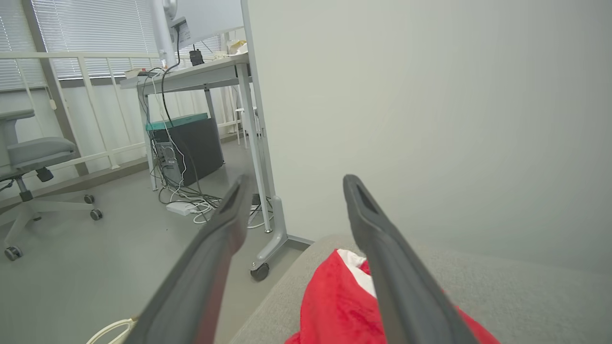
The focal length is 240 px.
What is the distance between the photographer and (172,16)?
1.200 m

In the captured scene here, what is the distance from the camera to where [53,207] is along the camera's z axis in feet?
4.990

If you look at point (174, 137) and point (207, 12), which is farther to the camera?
point (174, 137)

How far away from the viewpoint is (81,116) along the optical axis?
81.03 inches

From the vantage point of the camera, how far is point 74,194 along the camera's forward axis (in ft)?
6.248

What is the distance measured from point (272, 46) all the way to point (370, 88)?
0.331 m

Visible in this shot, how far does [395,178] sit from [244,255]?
2.313 ft

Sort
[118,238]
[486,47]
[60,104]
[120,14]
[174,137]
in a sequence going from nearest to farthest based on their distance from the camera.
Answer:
1. [486,47]
2. [118,238]
3. [174,137]
4. [60,104]
5. [120,14]

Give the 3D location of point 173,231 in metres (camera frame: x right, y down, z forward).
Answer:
(-0.715, 0.350, 1.235)

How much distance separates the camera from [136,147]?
2.454m

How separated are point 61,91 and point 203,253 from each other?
284.4 centimetres

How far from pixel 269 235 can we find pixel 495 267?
908mm

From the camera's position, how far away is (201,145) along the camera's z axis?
1.870 metres

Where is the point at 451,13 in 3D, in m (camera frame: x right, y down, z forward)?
(0.302, -0.320, 0.475)

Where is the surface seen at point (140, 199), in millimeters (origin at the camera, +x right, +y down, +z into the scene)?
(-1249, 254, 1719)

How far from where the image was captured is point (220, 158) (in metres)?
2.146

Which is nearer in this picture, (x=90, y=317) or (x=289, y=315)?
(x=289, y=315)

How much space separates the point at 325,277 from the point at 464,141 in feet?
1.571

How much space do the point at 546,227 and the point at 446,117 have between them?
0.336 metres

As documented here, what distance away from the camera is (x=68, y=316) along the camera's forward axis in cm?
78.0

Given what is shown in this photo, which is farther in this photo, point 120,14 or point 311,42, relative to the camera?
point 120,14

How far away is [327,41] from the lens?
2.036 feet

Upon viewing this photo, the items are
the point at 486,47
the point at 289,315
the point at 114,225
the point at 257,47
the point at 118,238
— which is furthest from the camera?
the point at 114,225
